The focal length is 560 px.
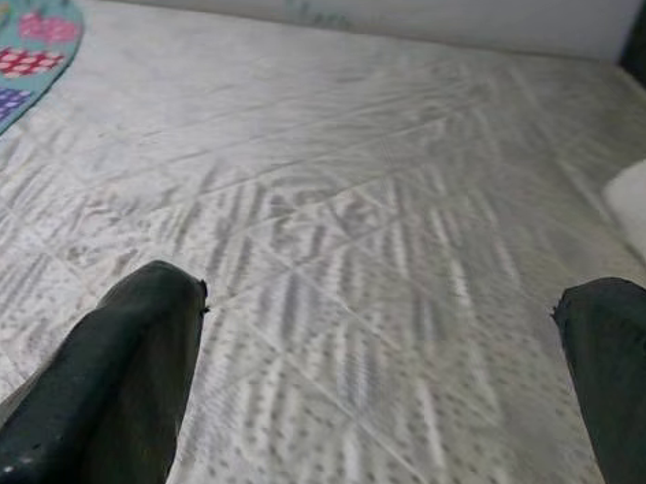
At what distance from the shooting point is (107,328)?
0.239ft

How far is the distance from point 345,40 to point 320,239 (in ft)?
2.541

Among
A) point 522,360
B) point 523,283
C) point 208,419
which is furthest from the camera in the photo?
point 523,283

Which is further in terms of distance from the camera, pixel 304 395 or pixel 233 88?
pixel 233 88

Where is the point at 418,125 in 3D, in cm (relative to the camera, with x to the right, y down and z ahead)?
(17.0, -20.8, 100.9)

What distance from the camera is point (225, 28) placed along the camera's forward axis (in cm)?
129.6

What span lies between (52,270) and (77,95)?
1.505 ft

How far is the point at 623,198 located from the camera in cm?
80.8

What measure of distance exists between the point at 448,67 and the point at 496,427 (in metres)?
0.945

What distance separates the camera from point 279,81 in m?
1.093

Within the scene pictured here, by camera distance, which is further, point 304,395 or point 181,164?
point 181,164

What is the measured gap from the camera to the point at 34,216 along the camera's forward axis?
0.683 meters

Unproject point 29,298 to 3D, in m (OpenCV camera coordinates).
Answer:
(-0.299, 0.059, 0.574)

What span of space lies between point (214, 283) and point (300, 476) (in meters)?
0.247

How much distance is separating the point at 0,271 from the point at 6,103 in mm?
418

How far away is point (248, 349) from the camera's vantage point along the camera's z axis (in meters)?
0.547

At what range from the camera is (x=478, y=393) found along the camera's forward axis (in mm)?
536

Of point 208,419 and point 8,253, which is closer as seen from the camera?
point 208,419

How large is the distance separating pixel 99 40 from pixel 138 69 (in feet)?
0.542

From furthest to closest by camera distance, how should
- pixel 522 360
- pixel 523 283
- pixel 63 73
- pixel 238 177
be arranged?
pixel 63 73, pixel 238 177, pixel 523 283, pixel 522 360

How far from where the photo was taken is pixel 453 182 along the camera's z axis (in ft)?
2.841

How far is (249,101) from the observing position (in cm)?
100.5

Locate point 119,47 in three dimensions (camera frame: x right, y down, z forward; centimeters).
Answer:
(-40.3, -38.5, 113.8)
